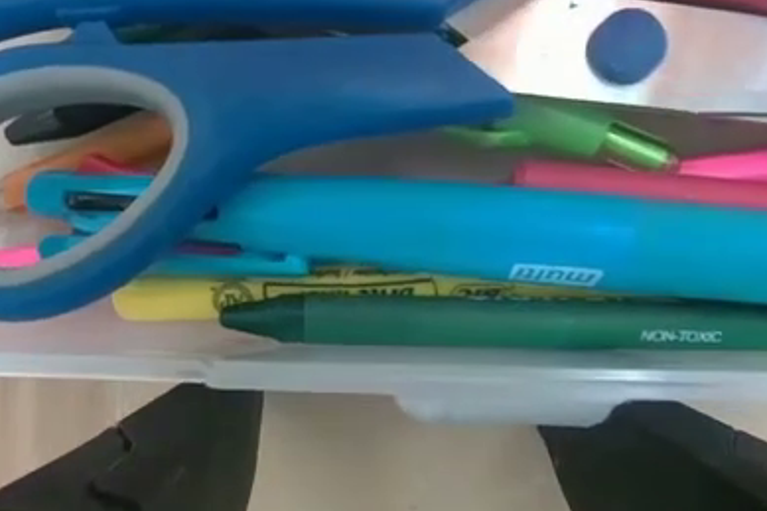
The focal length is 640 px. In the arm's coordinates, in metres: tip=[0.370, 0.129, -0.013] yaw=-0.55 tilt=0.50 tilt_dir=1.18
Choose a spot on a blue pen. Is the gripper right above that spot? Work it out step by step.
Blue pen: pixel (608, 241)
Where the gripper would land: (407, 373)
Offset right in the image ≈ 0.024 m
Offset up in the image ≈ 0.016 m
Image right, in the arm's axes = (cos(yaw), sin(yaw)) = (cos(-0.55), sin(-0.55)) = (0.853, -0.523)
Image up, in the arm's axes = (-sin(yaw), cos(yaw)) = (0.523, 0.853)
Move = offset right × image right + offset up × image up = 0.024 × (0.853, -0.523) + 0.016 × (0.523, 0.853) = (0.029, 0.001) m
Target = tip + move = (0.370, 0.129) + (0.029, 0.001) = (0.399, 0.130) m
Length of the move = √(0.029² + 0.001²) = 0.029 m
Lined up (within 0.02 m)? 0.029 ≥ 0.02, so no
